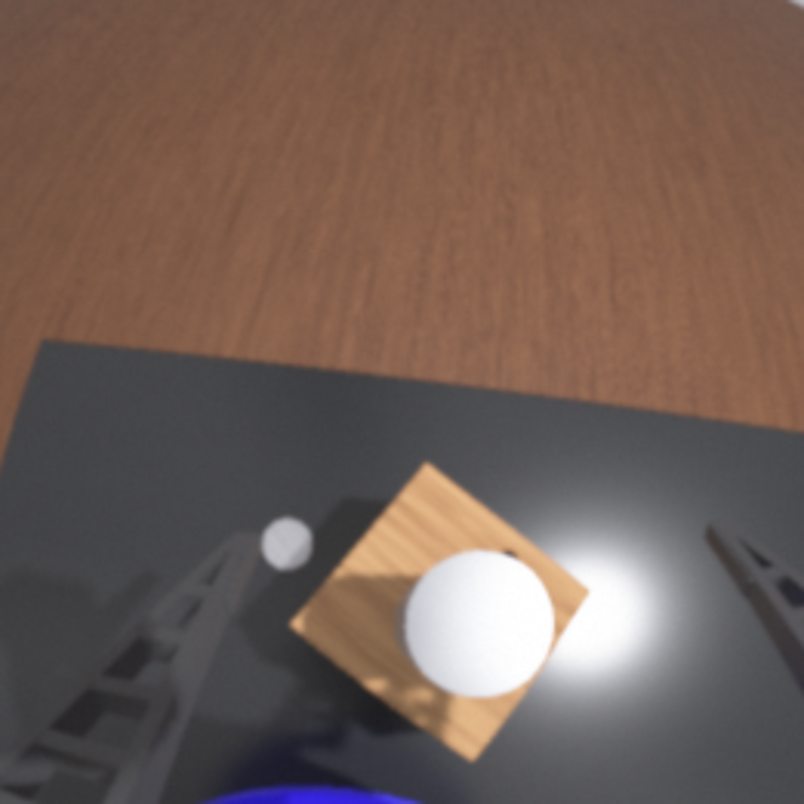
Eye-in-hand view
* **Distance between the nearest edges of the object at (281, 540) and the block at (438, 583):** 2.1 cm
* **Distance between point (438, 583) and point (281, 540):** 14.3 cm
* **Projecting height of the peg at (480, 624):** 6.0 cm
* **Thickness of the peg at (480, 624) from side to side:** 3.7 cm
